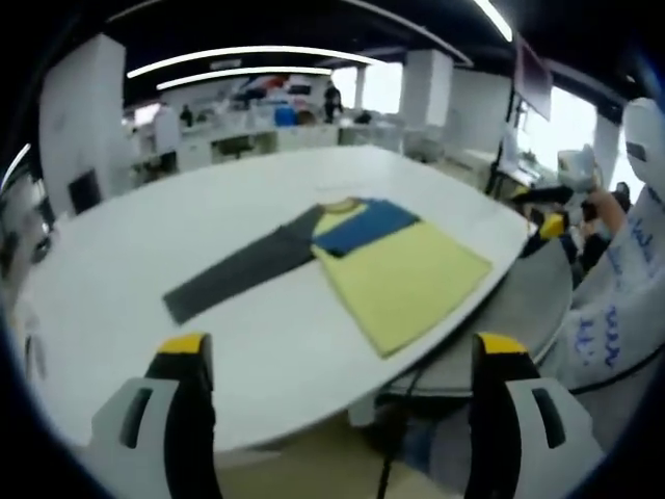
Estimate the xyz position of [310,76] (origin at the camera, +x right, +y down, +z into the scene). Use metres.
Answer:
(-0.946, -5.271, 5.462)

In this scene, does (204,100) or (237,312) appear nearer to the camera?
(237,312)

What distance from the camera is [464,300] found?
0.368m

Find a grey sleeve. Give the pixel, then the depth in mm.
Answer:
(237, 276), 385 mm

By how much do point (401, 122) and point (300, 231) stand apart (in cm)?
296.8

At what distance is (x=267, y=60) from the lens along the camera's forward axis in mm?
4488

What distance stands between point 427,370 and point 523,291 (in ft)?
1.120

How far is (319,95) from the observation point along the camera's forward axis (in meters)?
5.602

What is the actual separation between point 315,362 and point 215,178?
867 mm

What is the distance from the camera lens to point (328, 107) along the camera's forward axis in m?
2.905

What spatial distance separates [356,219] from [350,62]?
23.866 ft

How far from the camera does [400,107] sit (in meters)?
4.260

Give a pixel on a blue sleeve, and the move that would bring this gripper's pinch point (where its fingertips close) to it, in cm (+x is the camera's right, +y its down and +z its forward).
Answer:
[364, 227], offset (6.2, -9.2, 42.5)

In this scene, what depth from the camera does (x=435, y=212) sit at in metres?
0.662

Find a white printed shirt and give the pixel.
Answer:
[623,290]

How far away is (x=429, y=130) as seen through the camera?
136.47 inches

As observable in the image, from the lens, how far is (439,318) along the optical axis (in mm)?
334

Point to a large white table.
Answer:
(135, 239)

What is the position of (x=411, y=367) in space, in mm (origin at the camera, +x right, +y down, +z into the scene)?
(105, 180, 274)

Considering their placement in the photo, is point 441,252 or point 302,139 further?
point 302,139

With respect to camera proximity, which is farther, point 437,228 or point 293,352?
point 437,228
